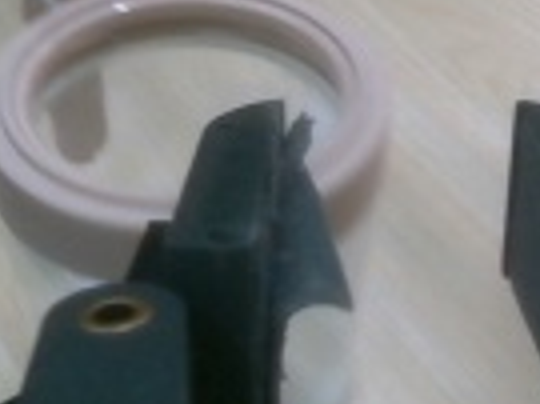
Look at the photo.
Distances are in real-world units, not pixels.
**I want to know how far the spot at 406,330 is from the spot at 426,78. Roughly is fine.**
Roughly 12cm.

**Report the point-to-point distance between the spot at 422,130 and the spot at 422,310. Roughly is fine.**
Roughly 8cm.

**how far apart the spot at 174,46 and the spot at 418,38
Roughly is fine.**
Roughly 17cm.

